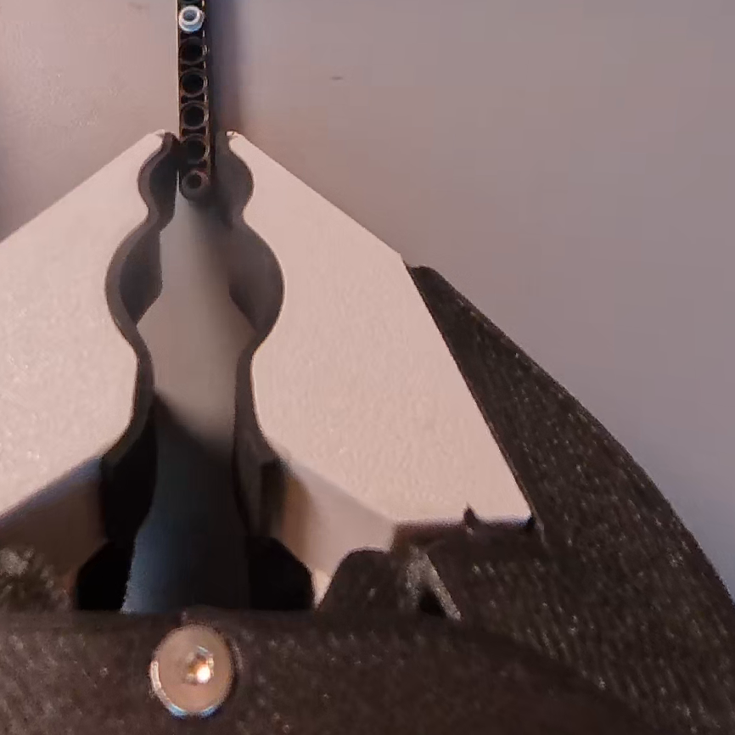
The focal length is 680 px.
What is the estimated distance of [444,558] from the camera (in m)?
0.071

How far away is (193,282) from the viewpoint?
0.145 m

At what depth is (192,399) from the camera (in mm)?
144

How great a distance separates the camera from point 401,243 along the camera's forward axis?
0.148 meters

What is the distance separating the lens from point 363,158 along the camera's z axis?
0.487ft

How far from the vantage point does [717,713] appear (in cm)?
6.7

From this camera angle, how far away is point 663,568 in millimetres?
75

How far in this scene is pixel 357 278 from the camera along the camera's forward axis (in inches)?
3.78
